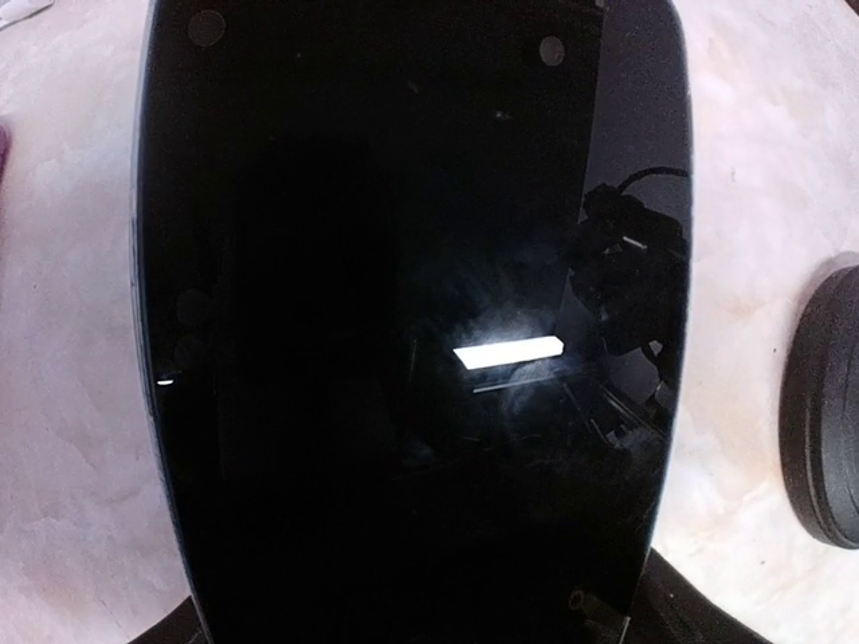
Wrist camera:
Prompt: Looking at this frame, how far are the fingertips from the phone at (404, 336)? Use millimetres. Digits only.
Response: 63

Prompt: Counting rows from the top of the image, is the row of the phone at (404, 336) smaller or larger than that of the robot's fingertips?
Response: smaller

